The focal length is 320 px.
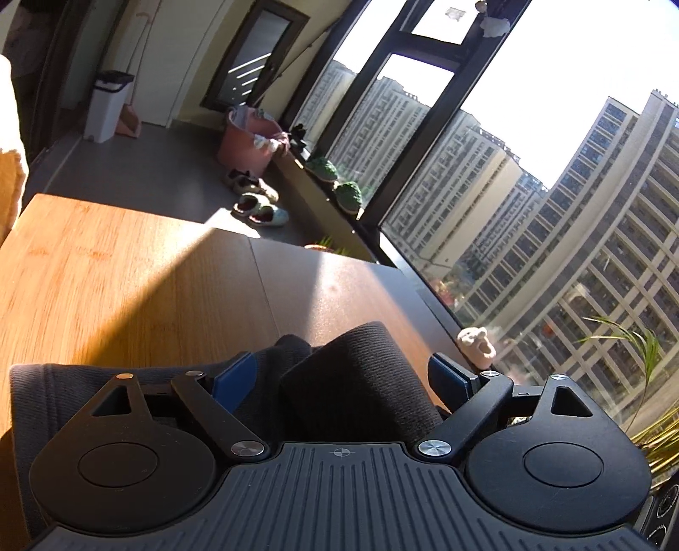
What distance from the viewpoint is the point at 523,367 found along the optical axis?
1068mm

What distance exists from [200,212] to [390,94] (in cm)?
117.5

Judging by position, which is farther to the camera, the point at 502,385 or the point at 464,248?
the point at 464,248

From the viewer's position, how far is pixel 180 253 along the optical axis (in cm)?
25.5

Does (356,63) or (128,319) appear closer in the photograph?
(128,319)

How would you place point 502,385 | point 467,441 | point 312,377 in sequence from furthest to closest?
point 312,377 → point 502,385 → point 467,441

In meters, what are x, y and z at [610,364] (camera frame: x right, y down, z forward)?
(0.986, 0.314, 0.842)

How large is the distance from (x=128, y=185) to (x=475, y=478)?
1595mm

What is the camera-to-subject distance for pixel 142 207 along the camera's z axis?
44.37 inches

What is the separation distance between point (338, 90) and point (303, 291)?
82.75 inches

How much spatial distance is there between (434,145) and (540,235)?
606mm

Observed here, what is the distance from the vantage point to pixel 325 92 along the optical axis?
6.725 ft

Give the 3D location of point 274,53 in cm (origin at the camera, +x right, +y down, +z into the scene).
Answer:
(-52.8, -170.1, 190.2)

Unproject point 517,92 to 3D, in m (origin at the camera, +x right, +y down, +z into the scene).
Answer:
(0.716, -0.781, 1.014)

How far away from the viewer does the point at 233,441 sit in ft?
0.204

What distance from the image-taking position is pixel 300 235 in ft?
5.103

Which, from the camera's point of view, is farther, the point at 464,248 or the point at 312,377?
the point at 464,248

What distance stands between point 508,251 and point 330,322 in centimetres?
105.9

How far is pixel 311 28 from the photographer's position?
1.856 metres

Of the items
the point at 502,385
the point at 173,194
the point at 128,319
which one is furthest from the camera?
the point at 173,194

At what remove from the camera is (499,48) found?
39.32 inches

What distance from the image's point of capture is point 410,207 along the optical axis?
140.0 centimetres

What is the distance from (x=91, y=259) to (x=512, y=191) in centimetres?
128.3
